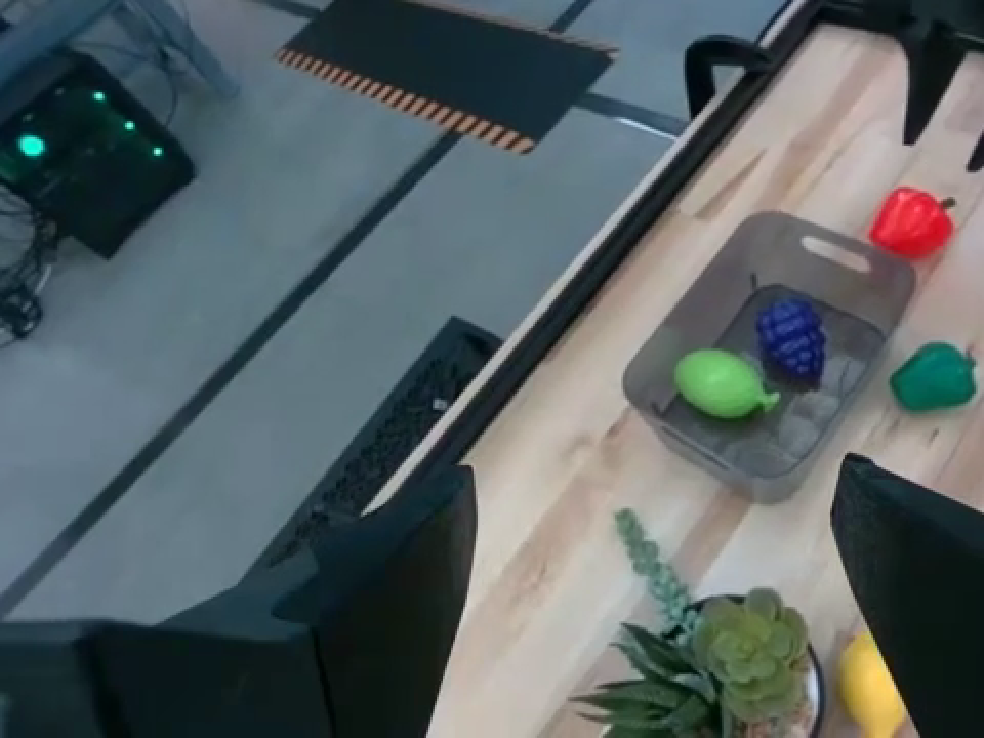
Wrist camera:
If this picture were rotated 90 degrees counterclockwise, which of the dark green pepper @ 935,386 or the potted plant would be further left?
[1] the dark green pepper [2] the potted plant
[1] the dark green pepper
Which sideways direction, right or left, would not bring the gripper nearer to the potted plant as the camera sees it?
[1] left [2] right
[1] left
Nudging the light green fruit @ 716,380 so it sits further from the image's vertical centre line means moving it which way, right or left?
[1] right [2] left
[1] right
If the arms must not cross, with one working from the image's left and the other from its right, which object goes to the right arm, the potted plant or the dark green pepper @ 935,386?
[1] the potted plant [2] the dark green pepper
[2] the dark green pepper
Viewed upside down, would the dark green pepper @ 935,386 look higher in the photo than the potted plant?
[1] no [2] yes
[1] no
